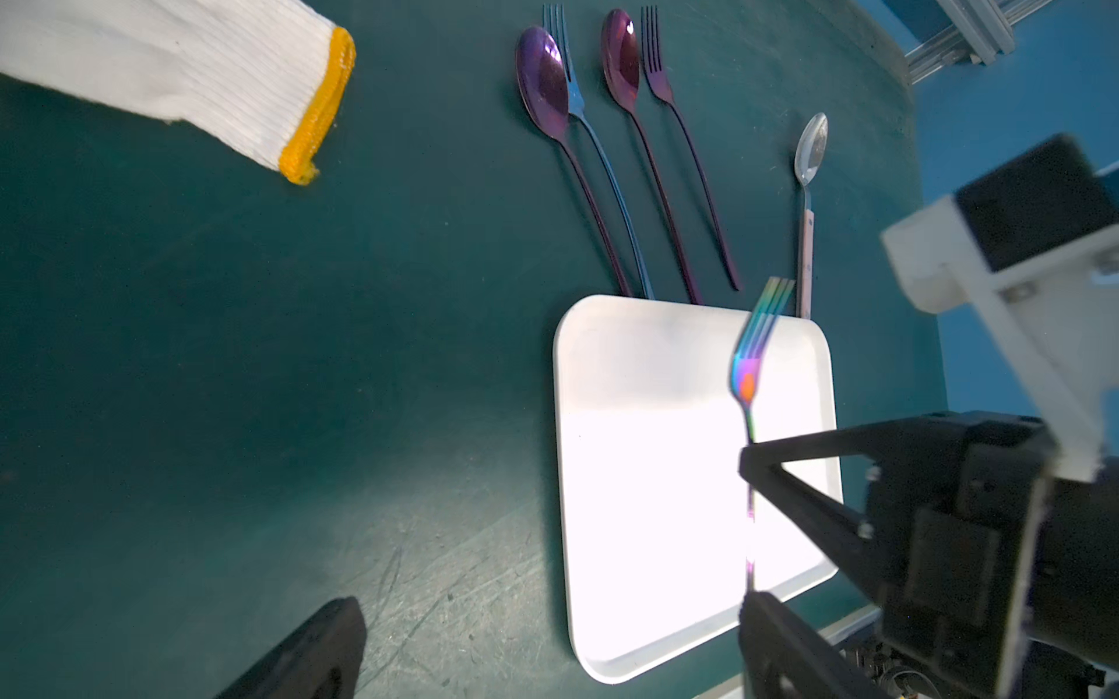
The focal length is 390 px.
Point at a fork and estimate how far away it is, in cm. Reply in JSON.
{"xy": [577, 112], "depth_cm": 26.2}
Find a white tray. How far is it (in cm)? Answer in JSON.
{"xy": [650, 428], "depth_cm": 27.0}
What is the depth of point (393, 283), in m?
0.20
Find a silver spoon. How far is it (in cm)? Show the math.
Pixel: (813, 139)
Endpoints: (797, 290), (813, 116)
Span in the image = √((813 − 797)² + (290 − 116)²) = 175 px
True span ≈ 16.5 cm
Depth = focal length × true span ÷ span in the image = 390 × 16.5 ÷ 175 = 36.8 cm
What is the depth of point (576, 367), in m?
0.24
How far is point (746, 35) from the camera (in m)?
0.38
